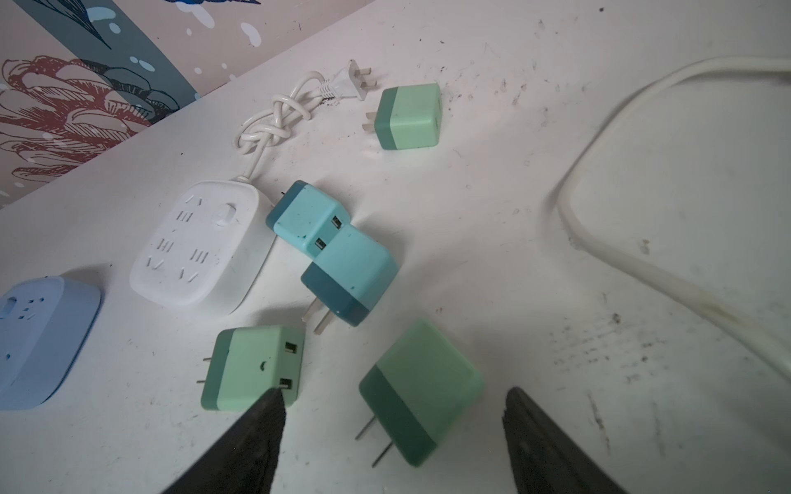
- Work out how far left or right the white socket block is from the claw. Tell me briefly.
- Maybe 14.2 centimeters to the left.
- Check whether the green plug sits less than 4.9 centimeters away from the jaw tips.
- yes
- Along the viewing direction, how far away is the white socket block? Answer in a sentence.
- The white socket block sits about 20.3 centimeters away.
